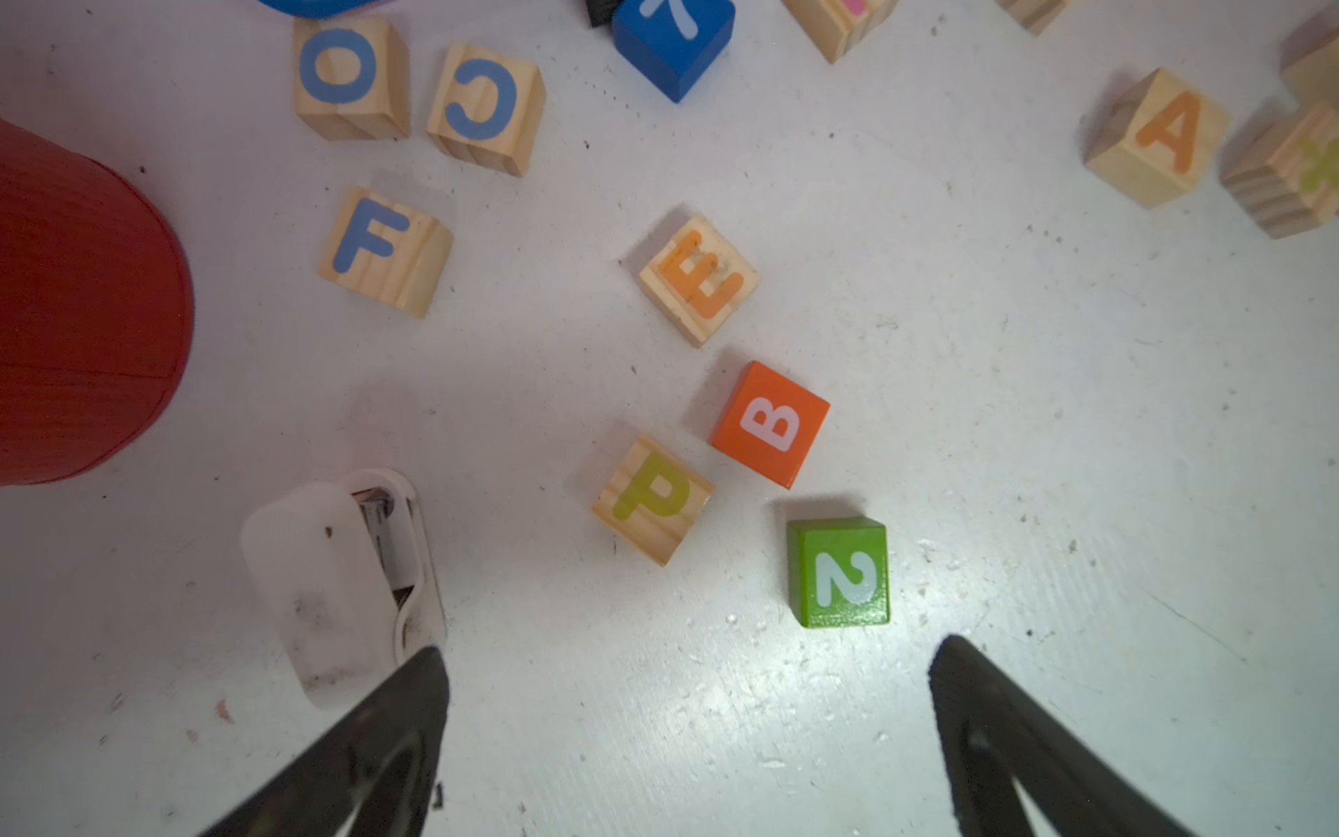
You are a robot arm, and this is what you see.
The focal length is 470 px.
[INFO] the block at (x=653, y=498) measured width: 2.9 cm
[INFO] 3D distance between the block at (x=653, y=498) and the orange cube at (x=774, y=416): 4.7 cm
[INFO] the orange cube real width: 3.0 cm
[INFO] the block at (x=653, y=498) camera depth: 15.0 cm
